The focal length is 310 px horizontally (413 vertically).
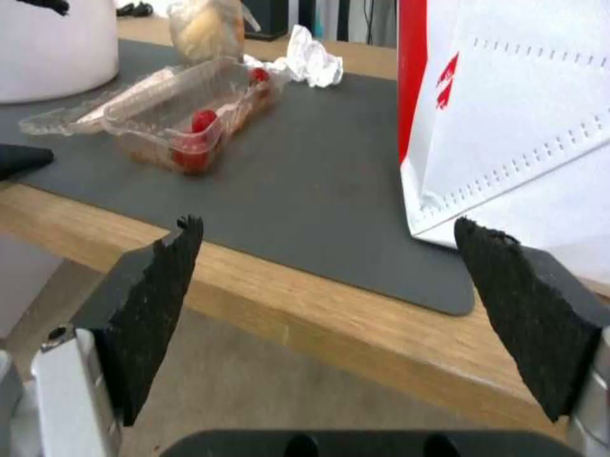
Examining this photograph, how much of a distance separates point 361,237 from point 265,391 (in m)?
0.95

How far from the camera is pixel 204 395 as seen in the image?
103.2 centimetres

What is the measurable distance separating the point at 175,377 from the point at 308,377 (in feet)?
1.53

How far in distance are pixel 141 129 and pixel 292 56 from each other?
26.9 cm

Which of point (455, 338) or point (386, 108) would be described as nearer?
point (455, 338)

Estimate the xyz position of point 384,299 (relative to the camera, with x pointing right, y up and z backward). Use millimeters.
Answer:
(46, -32, -179)

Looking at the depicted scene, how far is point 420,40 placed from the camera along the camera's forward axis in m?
0.20

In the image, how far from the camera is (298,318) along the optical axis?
0.561ft

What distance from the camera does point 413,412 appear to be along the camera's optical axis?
3.350ft

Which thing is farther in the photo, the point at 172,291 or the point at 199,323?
the point at 199,323

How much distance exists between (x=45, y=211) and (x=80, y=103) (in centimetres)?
17.7

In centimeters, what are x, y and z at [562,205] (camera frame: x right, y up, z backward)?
(14.3, 0.9, -17.1)

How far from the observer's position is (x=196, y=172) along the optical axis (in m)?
0.26

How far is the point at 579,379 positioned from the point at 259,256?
15.5 cm

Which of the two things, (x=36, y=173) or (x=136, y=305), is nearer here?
(x=136, y=305)

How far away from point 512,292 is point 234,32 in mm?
468

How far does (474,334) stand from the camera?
16.7cm

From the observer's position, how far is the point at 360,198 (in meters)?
0.24

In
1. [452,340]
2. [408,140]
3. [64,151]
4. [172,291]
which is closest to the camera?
[172,291]

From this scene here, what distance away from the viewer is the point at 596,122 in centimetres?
15.2

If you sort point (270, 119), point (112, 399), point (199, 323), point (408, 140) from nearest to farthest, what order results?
point (112, 399), point (408, 140), point (270, 119), point (199, 323)

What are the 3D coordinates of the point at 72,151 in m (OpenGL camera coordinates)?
(-0.203, 0.049, -0.265)

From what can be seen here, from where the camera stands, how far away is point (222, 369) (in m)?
1.09
